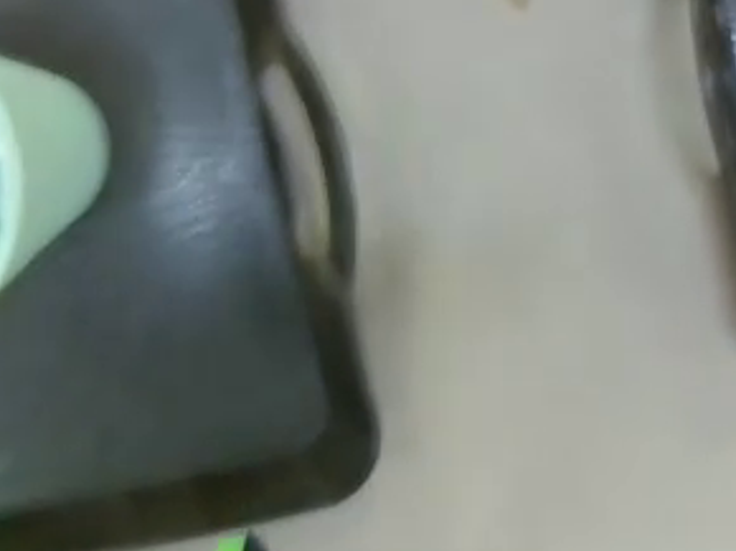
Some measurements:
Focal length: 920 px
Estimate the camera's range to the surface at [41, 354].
roughly 38.1 centimeters
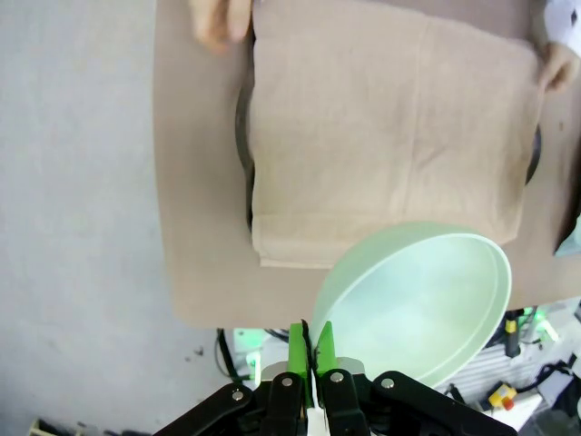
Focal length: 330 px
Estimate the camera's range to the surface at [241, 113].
roughly 36.4 centimeters
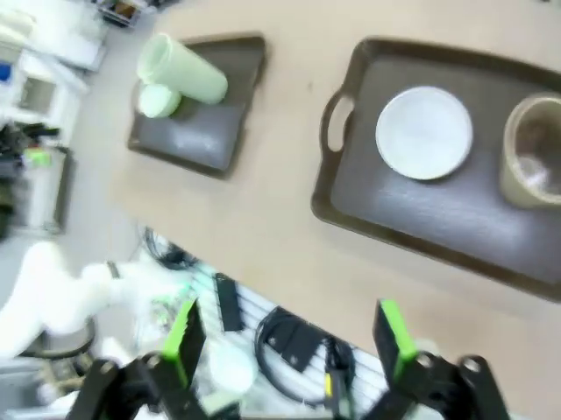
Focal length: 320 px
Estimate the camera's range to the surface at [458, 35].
roughly 35.9 centimeters
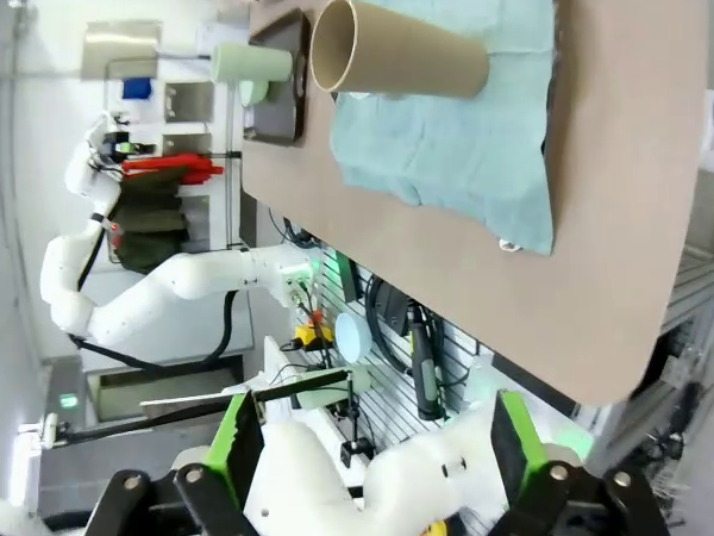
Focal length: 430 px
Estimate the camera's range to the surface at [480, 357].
roughly 65.0 centimeters
